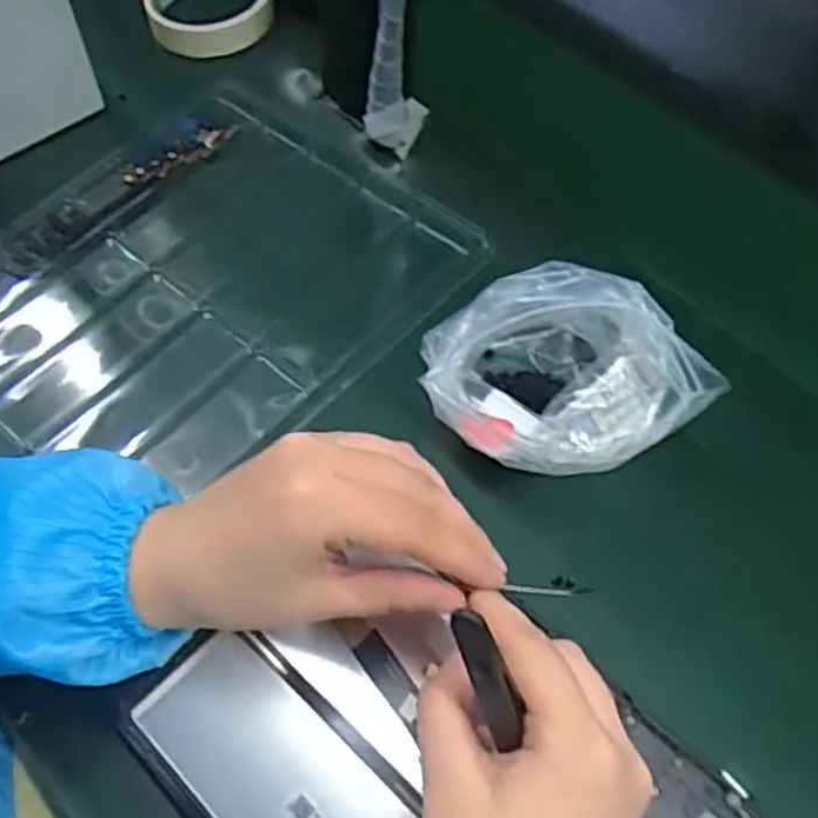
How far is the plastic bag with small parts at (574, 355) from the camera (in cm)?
40.2
